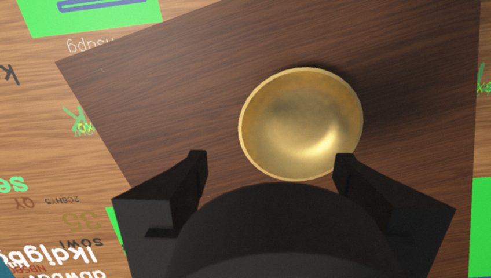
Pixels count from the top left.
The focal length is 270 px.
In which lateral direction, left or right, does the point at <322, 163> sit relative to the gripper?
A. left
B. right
B.
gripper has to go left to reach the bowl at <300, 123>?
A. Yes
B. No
B.
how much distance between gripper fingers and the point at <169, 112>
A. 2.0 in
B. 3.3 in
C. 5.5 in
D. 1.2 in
C.
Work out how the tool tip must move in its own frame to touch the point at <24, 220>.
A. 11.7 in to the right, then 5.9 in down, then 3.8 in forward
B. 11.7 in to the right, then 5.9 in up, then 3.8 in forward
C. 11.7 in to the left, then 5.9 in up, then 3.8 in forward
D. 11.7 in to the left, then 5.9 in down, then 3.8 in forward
D.
